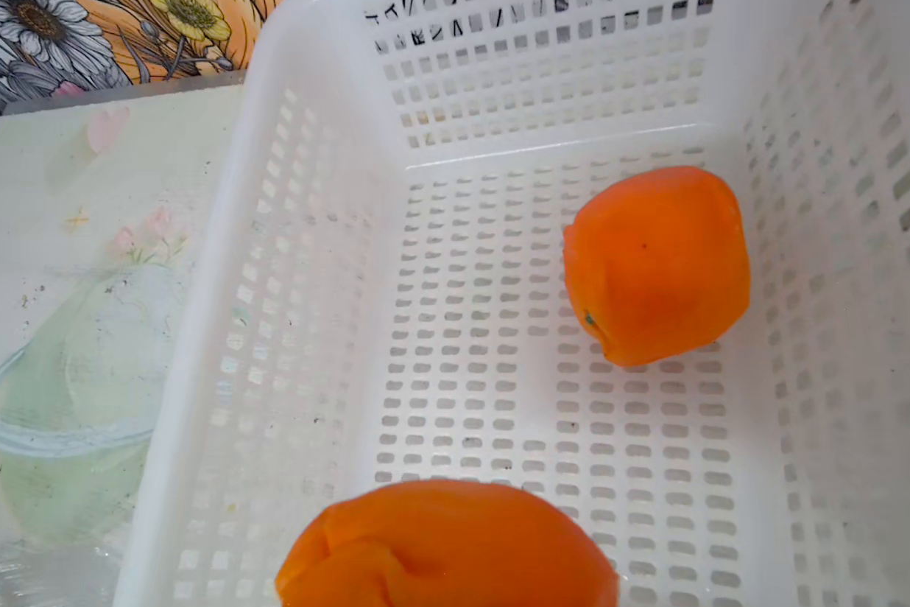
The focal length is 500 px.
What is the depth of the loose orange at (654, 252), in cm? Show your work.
Physical size ≈ 7.1 cm
Opposite edges: (631, 178), (685, 352)
Size in pixels = √((685 − 631)² + (352 − 178)²) = 182 px
Depth = focal length × physical size ÷ size in pixels = 500 × 7.1 ÷ 182 = 19.5 cm
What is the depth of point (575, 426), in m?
0.246
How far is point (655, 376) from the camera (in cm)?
24.1
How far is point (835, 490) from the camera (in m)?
0.182
